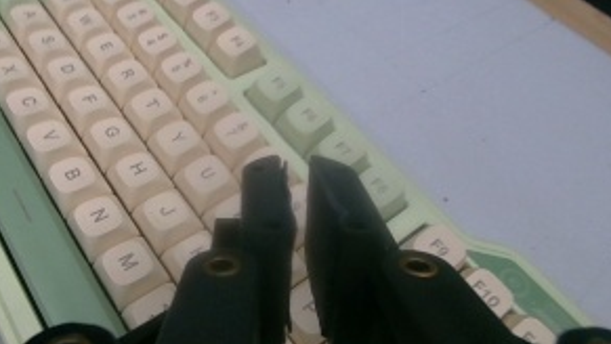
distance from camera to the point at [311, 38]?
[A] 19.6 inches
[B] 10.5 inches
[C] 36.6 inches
B
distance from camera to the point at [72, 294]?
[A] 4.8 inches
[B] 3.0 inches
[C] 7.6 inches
A
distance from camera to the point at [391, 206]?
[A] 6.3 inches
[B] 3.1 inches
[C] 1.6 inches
A
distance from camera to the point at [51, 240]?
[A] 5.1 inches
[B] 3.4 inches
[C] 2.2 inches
A
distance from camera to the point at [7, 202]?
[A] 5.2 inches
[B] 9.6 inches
A
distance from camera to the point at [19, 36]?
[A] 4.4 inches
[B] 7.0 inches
B
